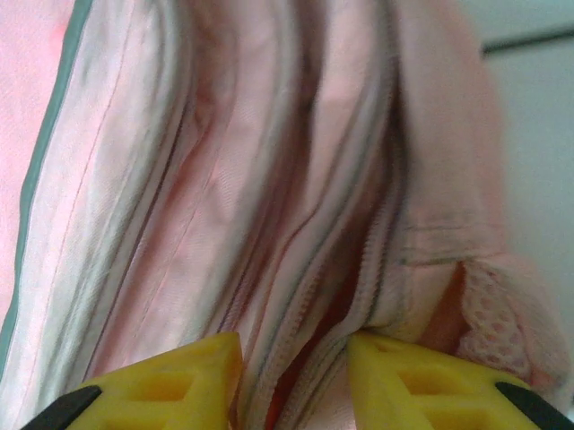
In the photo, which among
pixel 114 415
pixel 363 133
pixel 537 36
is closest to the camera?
pixel 114 415

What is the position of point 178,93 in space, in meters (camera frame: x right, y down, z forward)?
(-0.029, -0.033, 0.094)

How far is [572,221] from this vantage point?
9.6 cm

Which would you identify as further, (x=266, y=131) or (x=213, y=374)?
(x=266, y=131)

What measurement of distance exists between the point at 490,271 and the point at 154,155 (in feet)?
0.284

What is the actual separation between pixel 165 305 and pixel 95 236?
0.028 metres

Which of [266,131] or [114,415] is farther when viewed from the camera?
[266,131]

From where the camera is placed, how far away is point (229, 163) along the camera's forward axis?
9.4cm

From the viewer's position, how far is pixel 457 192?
79mm

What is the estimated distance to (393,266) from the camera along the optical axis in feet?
0.261

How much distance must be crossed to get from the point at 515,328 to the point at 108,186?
0.346ft

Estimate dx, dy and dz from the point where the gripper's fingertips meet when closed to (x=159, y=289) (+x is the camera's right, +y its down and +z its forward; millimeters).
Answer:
(-40, -14, 11)

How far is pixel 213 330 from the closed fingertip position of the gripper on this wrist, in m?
0.022

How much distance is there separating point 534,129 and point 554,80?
1.5 cm

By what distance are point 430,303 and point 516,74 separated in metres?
0.077

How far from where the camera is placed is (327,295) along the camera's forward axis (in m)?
0.085

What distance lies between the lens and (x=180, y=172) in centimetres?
10.1

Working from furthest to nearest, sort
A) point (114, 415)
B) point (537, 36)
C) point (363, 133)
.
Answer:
point (537, 36)
point (363, 133)
point (114, 415)

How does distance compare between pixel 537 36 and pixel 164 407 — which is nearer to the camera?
pixel 164 407

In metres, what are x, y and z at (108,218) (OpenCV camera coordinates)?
(-0.049, 0.000, 0.098)

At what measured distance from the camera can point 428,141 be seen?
78 millimetres

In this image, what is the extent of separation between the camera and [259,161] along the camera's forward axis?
0.293 feet

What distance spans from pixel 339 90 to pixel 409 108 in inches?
0.64

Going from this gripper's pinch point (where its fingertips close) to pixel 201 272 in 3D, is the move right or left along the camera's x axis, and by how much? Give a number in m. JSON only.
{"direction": "left", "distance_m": 0.025}

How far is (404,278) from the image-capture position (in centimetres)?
7.8

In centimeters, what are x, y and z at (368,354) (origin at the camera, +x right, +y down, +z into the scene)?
(1.7, 2.9, 7.6)
